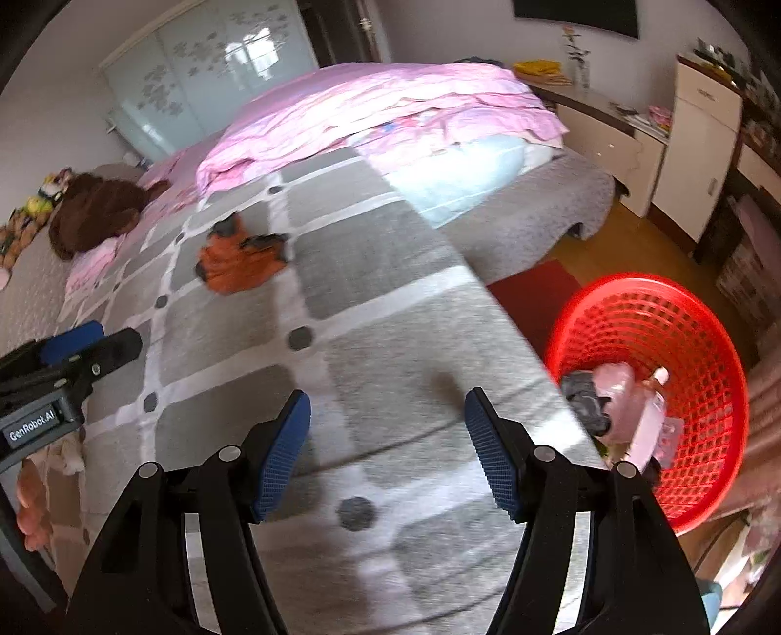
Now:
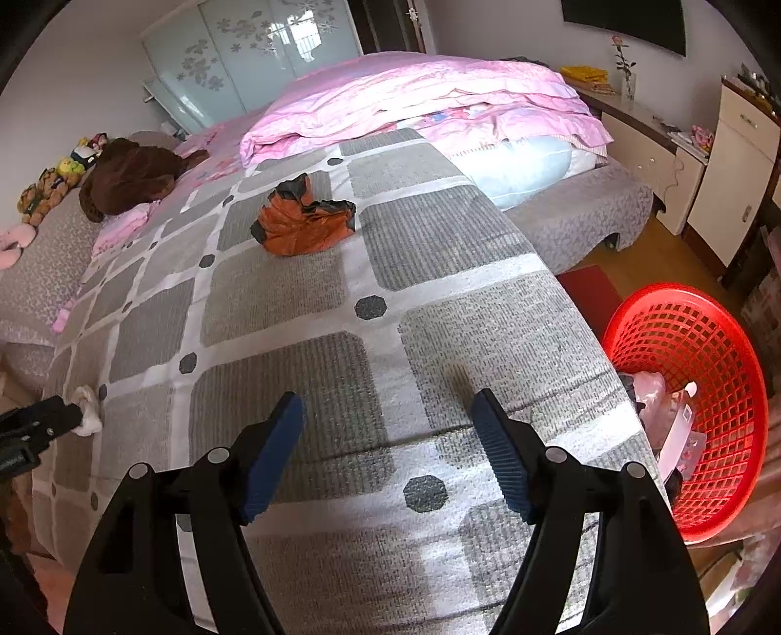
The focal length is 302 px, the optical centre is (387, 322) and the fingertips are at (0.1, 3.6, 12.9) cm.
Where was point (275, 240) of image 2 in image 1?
[216, 279]
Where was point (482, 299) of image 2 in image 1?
[405, 319]
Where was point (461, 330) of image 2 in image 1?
[383, 354]
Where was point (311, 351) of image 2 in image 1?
[249, 385]
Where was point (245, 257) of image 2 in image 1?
[192, 297]
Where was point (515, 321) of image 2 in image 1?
[438, 339]
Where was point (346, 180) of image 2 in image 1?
[283, 209]
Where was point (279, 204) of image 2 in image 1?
[216, 244]
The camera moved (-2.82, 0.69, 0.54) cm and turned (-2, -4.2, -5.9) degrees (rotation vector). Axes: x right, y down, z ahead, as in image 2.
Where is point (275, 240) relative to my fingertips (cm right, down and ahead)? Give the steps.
In image 1: (216, 279)
Lens distortion: too large to triangulate
Estimated depth ≈ 19.3 cm
Right of the camera ≈ -7.7 cm
Down from the camera ≈ -5.6 cm
Offset = (right, down, depth) − fingertips = (-7.7, -5.6, 19.3) − (0.1, 3.6, 12.9) = (-7.8, -9.2, 6.4) cm
Between the fingers? no
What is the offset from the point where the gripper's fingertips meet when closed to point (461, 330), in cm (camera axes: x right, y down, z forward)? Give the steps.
In image 1: (383, 354)
Lens distortion: small
With the camera's turn undone = (383, 354) rotated by (2, 4.2, 5.9) degrees = (402, 344)
Shift in x = 402 − 461 = -59 px
Pixels from centre = 402 − 387 = 15 px
Depth = (focal length × move right − pixels from centre × move ahead) / shift = (302 × (-2.82) − 15 × 0.54) / (-59) = (-851.64 − 8.1) / (-59) = -859.74 / (-59) = 14.6 cm
Right of the camera = (x − centre x) × depth / focal length = (461 − 387) × 14.6 / 302 = 3.6 cm
Down from the camera = (y − centre y) × depth / focal length = (330 − 322) × 14.6 / 302 = 0.4 cm
Offset = (right, down, depth) − fingertips = (3.6, 0.4, 14.6) − (0.1, 3.6, 12.9) = (3.5, -3.2, 1.7) cm
Between the fingers? no
